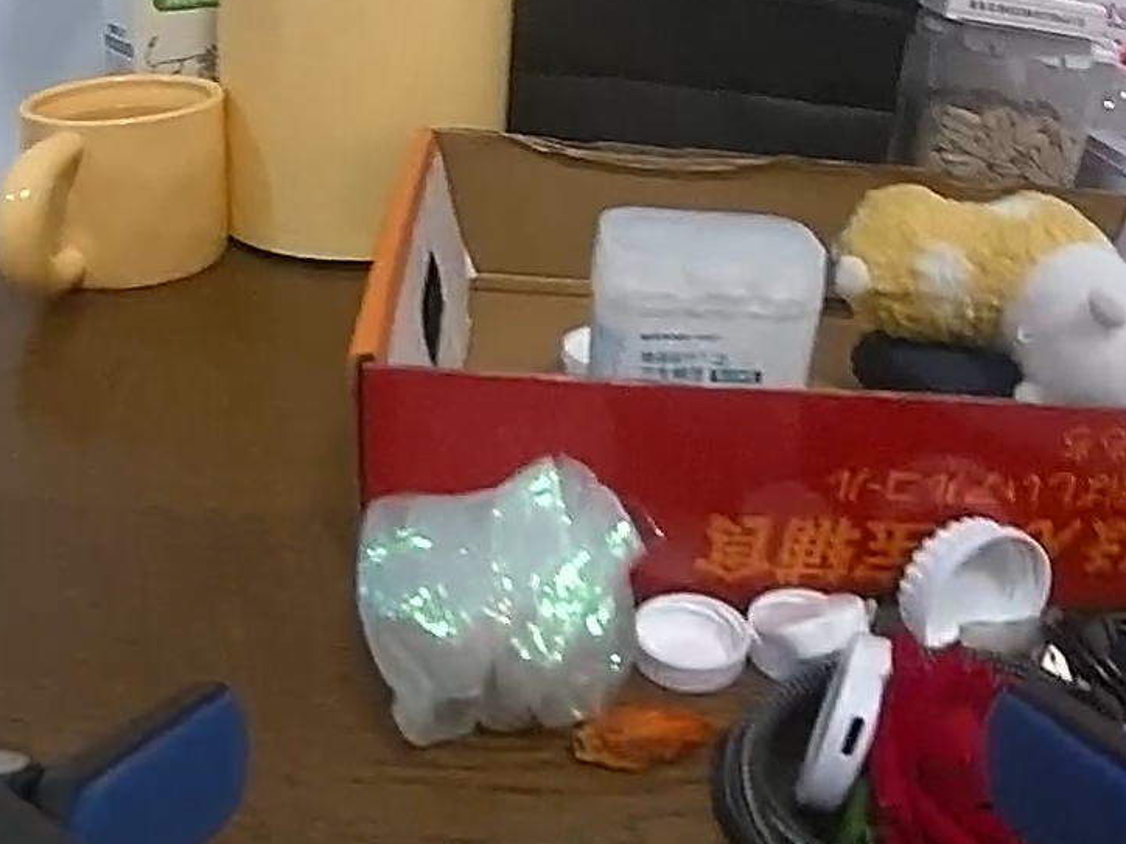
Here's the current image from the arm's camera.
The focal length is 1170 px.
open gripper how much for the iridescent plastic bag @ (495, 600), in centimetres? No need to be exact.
Around 6 cm across.
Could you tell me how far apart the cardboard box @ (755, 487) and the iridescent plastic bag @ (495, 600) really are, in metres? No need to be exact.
Roughly 0.08 m.
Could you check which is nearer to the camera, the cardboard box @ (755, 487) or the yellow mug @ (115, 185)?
The nearer one is the cardboard box.
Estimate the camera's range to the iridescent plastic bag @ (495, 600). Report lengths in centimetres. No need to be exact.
About 23 cm.
